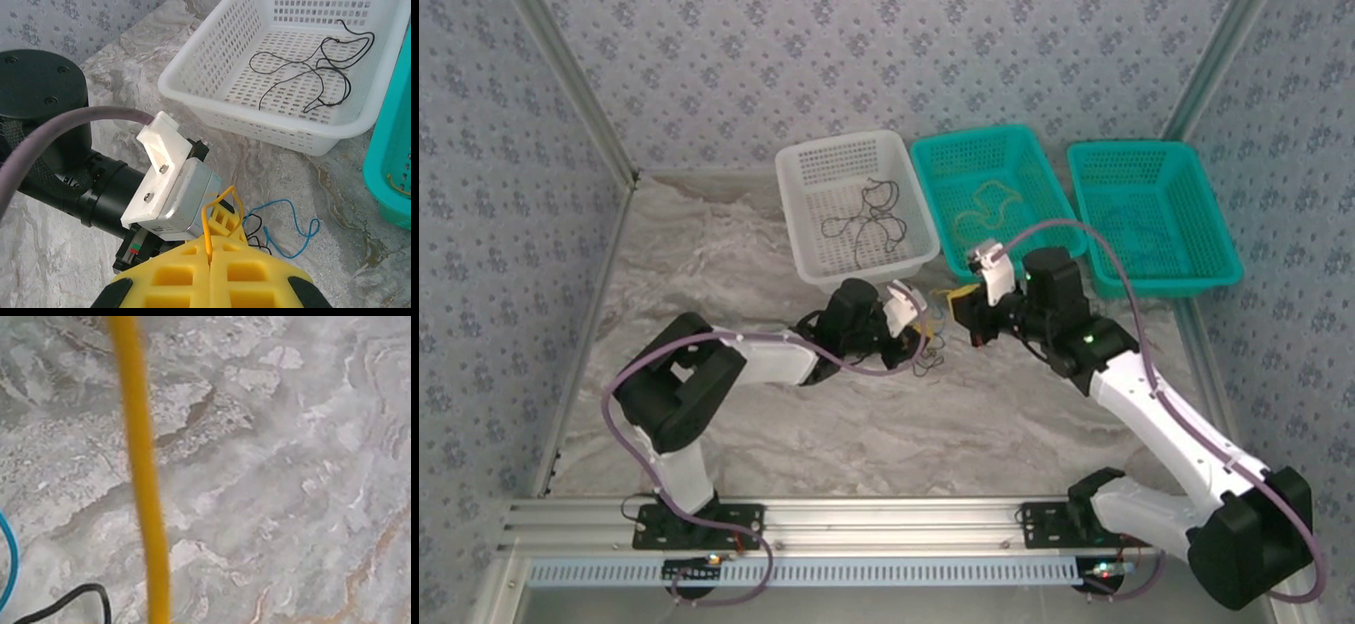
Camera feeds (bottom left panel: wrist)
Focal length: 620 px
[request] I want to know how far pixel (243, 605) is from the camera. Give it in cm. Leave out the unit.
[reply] 18.3
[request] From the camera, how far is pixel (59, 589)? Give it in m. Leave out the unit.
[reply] 0.172
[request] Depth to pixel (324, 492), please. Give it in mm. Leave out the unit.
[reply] 210
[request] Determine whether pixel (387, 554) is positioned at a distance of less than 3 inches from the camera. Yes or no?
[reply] no
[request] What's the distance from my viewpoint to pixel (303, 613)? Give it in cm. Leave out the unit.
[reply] 18.6
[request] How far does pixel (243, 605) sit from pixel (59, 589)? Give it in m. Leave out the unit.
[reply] 0.052
